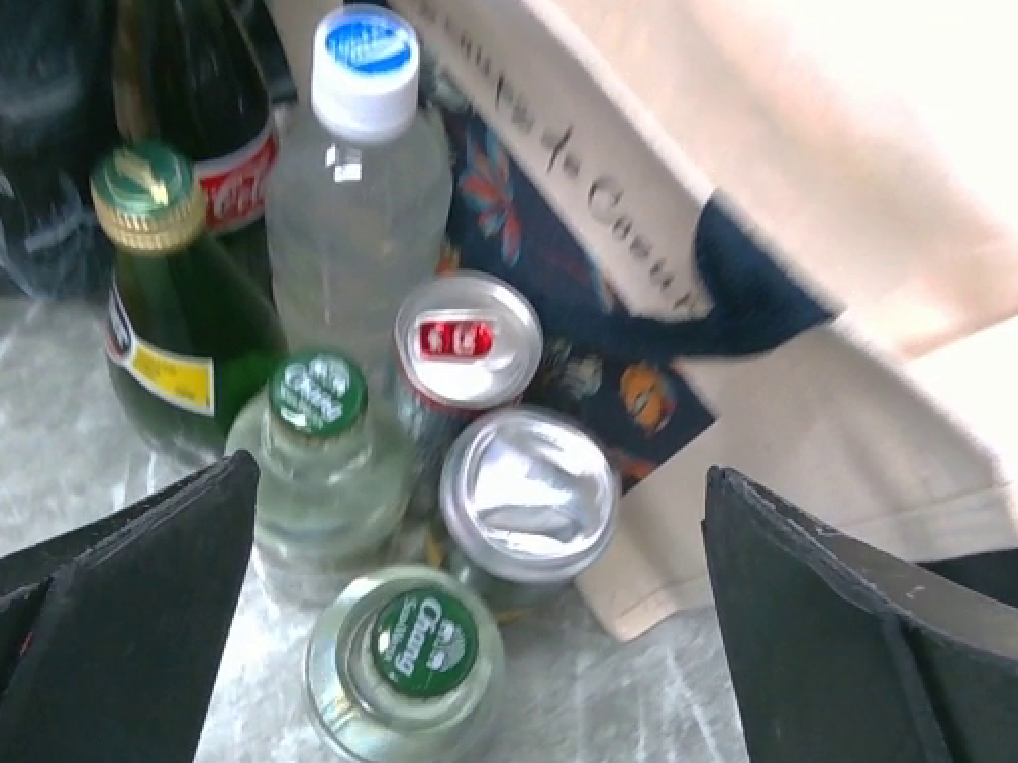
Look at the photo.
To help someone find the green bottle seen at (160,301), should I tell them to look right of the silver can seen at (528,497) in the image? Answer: no
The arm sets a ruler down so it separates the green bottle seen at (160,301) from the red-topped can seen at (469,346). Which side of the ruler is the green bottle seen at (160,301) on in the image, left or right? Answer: left
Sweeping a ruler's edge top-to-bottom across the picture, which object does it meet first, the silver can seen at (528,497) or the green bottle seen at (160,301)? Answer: the green bottle
